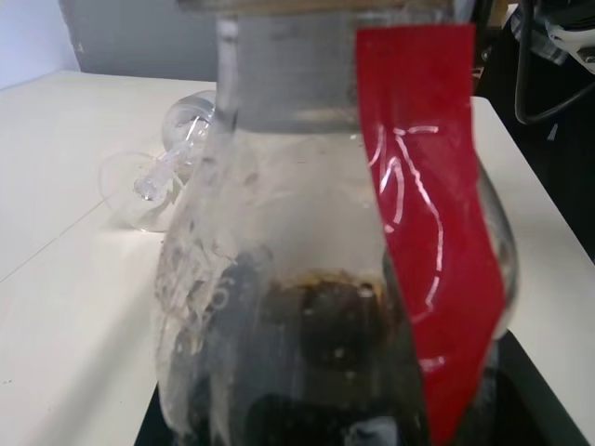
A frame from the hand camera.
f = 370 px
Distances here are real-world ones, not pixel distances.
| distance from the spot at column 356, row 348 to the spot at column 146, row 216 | 0.28 m |
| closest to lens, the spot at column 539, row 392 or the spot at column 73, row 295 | the spot at column 539, row 392 |
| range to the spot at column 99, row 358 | 0.20 m |
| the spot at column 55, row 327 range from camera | 0.22 m |
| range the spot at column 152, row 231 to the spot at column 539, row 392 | 0.29 m |
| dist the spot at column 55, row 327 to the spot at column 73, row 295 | 0.03 m |
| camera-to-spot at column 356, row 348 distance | 0.07 m |
